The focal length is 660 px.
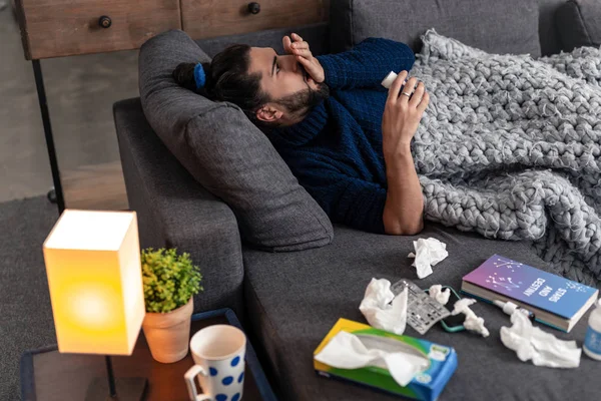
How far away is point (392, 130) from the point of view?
1608 mm

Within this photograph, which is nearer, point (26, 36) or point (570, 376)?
point (570, 376)

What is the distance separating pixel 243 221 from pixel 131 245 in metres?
0.47

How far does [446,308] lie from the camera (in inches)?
53.4

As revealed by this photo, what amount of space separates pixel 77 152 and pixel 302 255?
5.25 ft

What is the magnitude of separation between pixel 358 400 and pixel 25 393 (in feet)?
2.02

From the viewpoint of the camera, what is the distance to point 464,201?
1.60 meters

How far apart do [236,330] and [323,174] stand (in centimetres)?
60

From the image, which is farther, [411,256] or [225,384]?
[411,256]

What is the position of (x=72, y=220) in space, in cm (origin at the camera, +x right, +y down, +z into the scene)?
(-38, 3, 110)

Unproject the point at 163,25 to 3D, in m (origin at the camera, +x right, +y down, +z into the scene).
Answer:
(-0.46, -0.59, 2.24)

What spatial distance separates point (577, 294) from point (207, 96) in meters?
0.99

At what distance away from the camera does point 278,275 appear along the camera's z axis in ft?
4.85

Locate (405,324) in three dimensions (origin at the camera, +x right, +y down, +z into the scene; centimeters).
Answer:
(20, 24, 128)

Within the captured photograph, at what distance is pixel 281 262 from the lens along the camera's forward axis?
1519 mm

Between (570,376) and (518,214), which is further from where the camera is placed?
(518,214)

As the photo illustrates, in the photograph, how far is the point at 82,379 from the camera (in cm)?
126

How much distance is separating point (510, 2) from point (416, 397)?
1.58m

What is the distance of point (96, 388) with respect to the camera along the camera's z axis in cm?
122

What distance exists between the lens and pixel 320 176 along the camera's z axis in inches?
66.0

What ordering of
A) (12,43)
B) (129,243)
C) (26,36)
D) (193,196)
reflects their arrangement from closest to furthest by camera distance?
1. (129,243)
2. (193,196)
3. (26,36)
4. (12,43)

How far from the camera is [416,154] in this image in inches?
67.8

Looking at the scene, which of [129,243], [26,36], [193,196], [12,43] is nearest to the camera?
[129,243]
